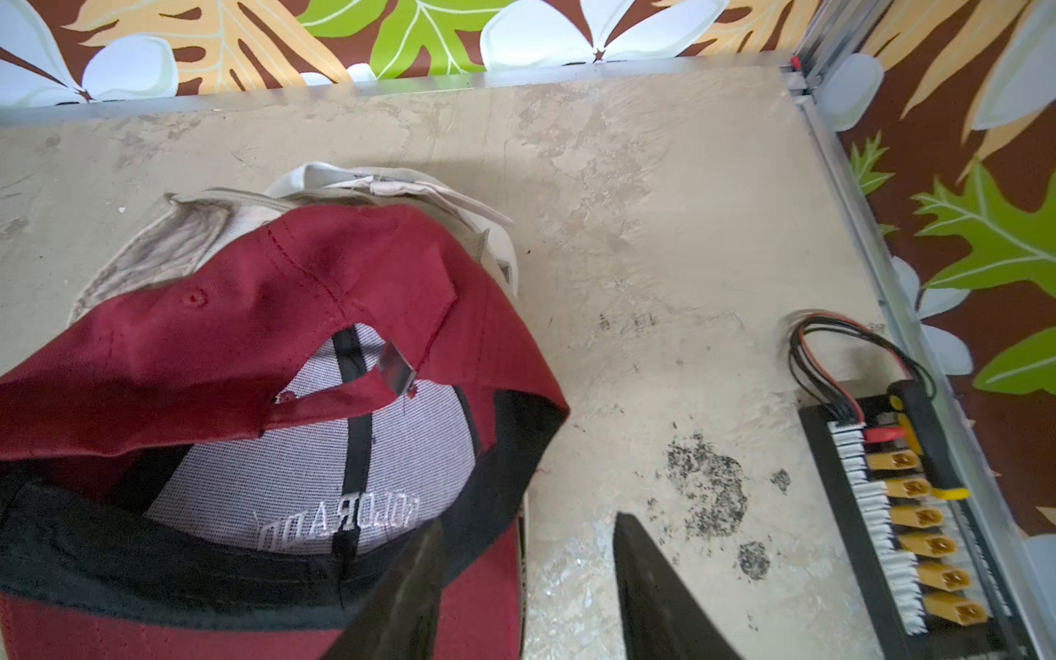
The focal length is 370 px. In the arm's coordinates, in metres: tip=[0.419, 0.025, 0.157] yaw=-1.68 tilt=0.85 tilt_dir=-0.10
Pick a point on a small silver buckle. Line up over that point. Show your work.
Small silver buckle: pixel (399, 364)
Where the gripper would land: (529, 511)
Gap right in the image ≈ -0.054 m
Gap up in the image ≈ 0.055 m
Image right, in the arm's axes = (cos(yaw), sin(yaw)) = (cos(-1.68), sin(-1.68)) = (-0.109, -0.994)
Image up, in the arm's axes = (-sin(yaw), cos(yaw)) = (0.994, -0.109)
Move = gap right × image right + gap up × image up = -0.054 × (-0.109, -0.994) + 0.055 × (0.994, -0.109) = (0.061, 0.048) m
New position = tip + move = (0.419, 0.025) + (0.061, 0.048) = (0.480, 0.073) m
Distance to move = √(0.061² + 0.048²) = 0.078 m
Lined up before moving (within 0.02 m)? 0.078 ≥ 0.02, so no
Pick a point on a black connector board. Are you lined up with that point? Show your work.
Black connector board: pixel (903, 515)
Where the gripper would land: (529, 511)
Gap right in the image ≈ 0.212 m
Gap up in the image ≈ 0.000 m
Image right, in the arm's axes = (cos(yaw), sin(yaw)) = (cos(-1.68), sin(-1.68)) = (-0.109, -0.994)
Image up, in the arm's axes = (-sin(yaw), cos(yaw)) = (0.994, -0.109)
Move = gap right × image right + gap up × image up = 0.212 × (-0.109, -0.994) + 0.000 × (0.994, -0.109) = (-0.023, -0.211) m
New position = tip + move = (0.419, 0.025) + (-0.023, -0.211) = (0.396, -0.186) m
Distance to move = √((-0.023)² + (-0.211)²) = 0.212 m
Lined up (within 0.02 m)? 0.212 ≥ 0.02, so no
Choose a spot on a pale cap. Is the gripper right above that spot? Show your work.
Pale cap: pixel (172, 250)
Where the gripper would land: (529, 511)
Gap right in the image ≈ -0.155 m
Gap up in the image ≈ 0.099 m
Image right, in the arm's axes = (cos(yaw), sin(yaw)) = (cos(-1.68), sin(-1.68)) = (-0.109, -0.994)
Image up, in the arm's axes = (-sin(yaw), cos(yaw)) = (0.994, -0.109)
Move = gap right × image right + gap up × image up = -0.155 × (-0.109, -0.994) + 0.099 × (0.994, -0.109) = (0.115, 0.143) m
New position = tip + move = (0.419, 0.025) + (0.115, 0.143) = (0.534, 0.168) m
Distance to move = √(0.115² + 0.143²) = 0.184 m
Lined up (within 0.02 m)? 0.184 ≥ 0.02, so no
